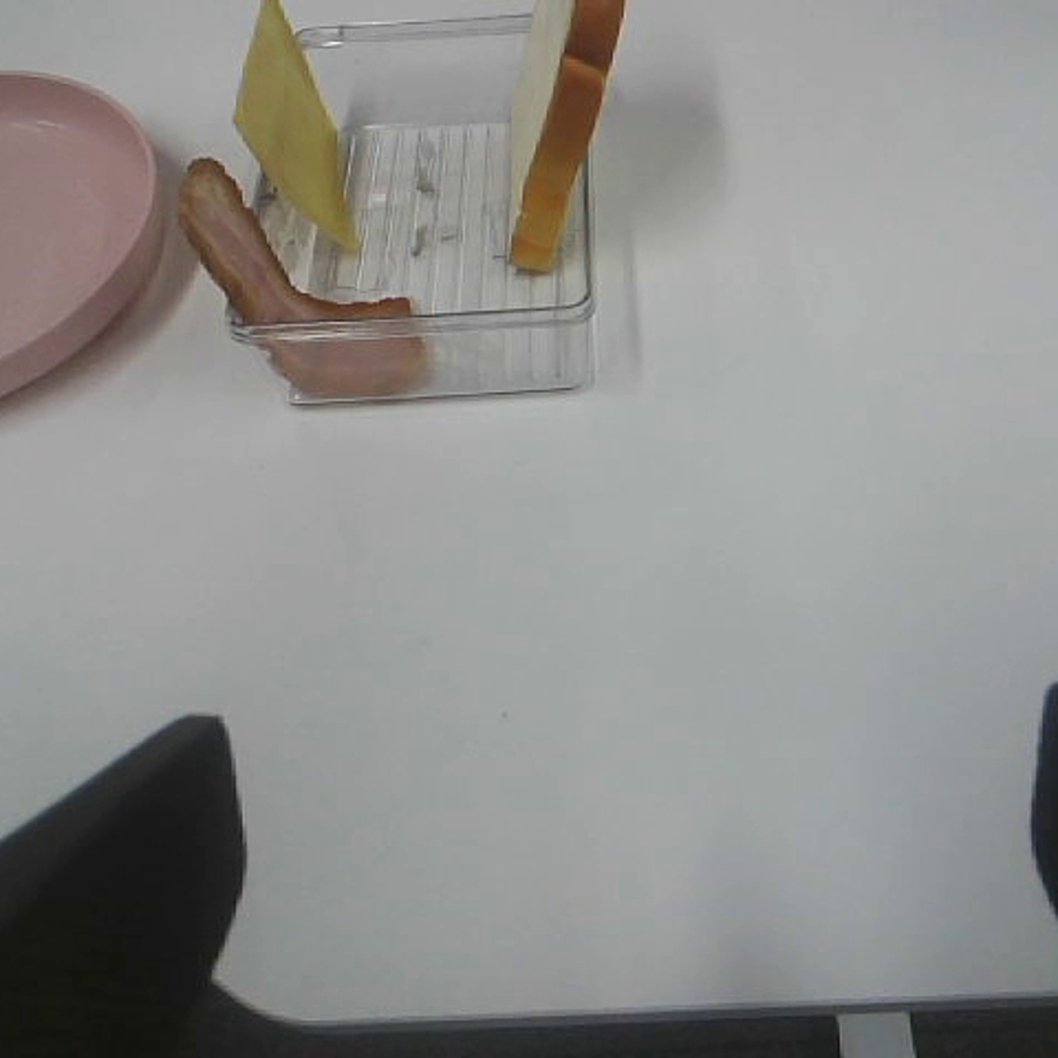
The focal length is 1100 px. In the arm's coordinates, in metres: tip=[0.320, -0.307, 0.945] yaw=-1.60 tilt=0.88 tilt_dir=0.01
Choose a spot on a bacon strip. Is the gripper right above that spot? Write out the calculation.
Bacon strip: pixel (219, 225)
Spot straight below the gripper: (635, 982)
Error right in the image ≈ -0.142 m
Error up in the image ≈ 0.239 m
Image right, in the arm's axes = (cos(yaw), sin(yaw)) = (cos(-1.60), sin(-1.60)) = (-0.029, -1.000)
Image up, in the arm's axes = (-sin(yaw), cos(yaw)) = (1.000, -0.029)
Move = error right × image right + error up × image up = -0.142 × (-0.029, -1.000) + 0.239 × (1.000, -0.029) = (0.243, 0.135) m
Target = tip + move = (0.320, -0.307) + (0.243, 0.135) = (0.563, -0.172) m
Length of the move = √(0.243² + 0.135²) = 0.278 m
Lined up (within 0.02 m)? 0.278 ≥ 0.02, so no
